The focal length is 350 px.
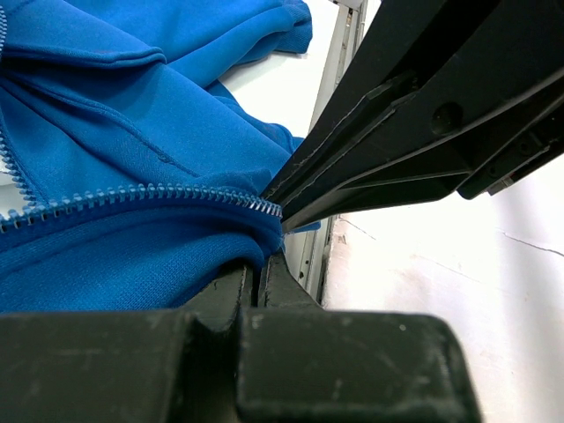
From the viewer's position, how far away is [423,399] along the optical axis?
0.029 m

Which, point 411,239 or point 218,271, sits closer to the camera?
point 218,271

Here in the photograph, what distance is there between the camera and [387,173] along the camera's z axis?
0.123 metres

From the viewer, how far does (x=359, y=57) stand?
0.105 meters

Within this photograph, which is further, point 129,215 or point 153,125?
point 153,125

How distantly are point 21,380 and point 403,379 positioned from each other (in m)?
0.034

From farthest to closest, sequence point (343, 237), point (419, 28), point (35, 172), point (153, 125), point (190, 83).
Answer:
point (343, 237) → point (190, 83) → point (153, 125) → point (35, 172) → point (419, 28)

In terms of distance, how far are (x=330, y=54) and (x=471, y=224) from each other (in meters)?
0.285

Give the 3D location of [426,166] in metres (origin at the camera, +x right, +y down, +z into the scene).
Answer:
(0.054, -0.017, 0.123)

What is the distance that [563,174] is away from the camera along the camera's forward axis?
1.719 ft

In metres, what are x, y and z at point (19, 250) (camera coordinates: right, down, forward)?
(-0.071, 0.010, 0.095)

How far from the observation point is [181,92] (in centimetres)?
21.0

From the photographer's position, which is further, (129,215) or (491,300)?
(491,300)

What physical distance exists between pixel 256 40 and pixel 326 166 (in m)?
0.280

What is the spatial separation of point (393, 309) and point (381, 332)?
11.03 inches

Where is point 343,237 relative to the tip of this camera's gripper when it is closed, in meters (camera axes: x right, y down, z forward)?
(0.066, 0.003, 0.158)

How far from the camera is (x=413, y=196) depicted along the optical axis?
0.145 m

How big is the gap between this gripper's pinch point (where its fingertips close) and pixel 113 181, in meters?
0.081

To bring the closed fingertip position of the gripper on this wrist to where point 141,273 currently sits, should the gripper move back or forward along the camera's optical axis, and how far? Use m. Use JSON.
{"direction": "back", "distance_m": 0.050}

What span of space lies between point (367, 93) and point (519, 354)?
33.9 cm

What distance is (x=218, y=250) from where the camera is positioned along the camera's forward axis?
0.107 metres

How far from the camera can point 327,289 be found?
0.910 ft

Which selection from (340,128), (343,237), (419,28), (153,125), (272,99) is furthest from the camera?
(272,99)

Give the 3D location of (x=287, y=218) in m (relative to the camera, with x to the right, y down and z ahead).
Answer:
(0.005, 0.002, 0.133)

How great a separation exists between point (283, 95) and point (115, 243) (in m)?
0.319

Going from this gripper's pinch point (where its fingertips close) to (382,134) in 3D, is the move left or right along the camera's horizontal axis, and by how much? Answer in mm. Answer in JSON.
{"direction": "right", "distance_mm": 37}

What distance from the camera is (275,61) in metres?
0.410
